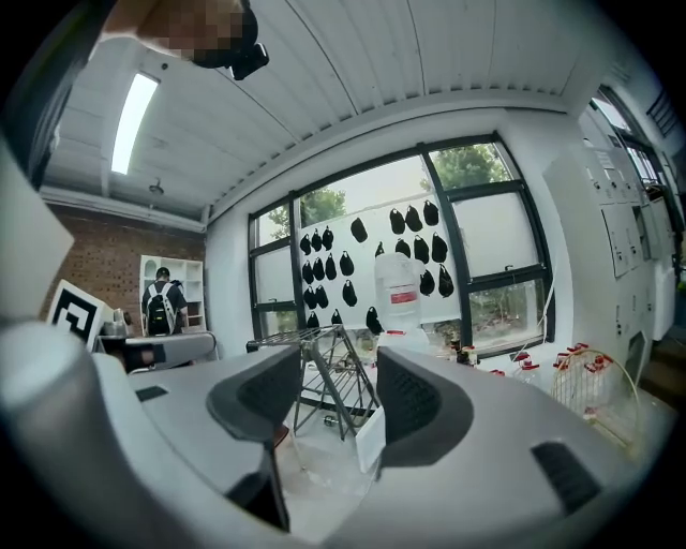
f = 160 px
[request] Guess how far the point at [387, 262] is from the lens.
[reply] 3.0 ft
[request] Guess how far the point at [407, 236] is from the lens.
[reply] 4.6 ft
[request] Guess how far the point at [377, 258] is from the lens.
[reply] 3.2 ft
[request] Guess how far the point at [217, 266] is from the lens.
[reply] 7.1 ft
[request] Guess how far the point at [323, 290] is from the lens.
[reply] 5.7 ft
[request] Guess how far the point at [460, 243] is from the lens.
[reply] 3.8 ft
